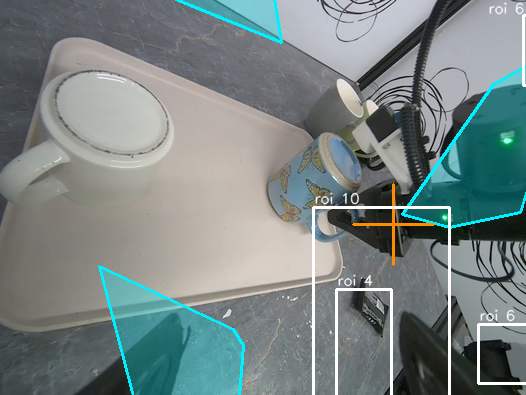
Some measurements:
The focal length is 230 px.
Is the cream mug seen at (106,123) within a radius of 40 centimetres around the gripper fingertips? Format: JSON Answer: {"estimate": true}
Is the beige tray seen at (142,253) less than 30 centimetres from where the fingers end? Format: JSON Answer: {"estimate": true}
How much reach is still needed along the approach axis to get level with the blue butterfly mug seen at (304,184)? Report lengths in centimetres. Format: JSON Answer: {"estimate_cm": 21.3}
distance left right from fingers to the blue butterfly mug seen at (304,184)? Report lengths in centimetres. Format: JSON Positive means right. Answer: {"right_cm": 1.9}
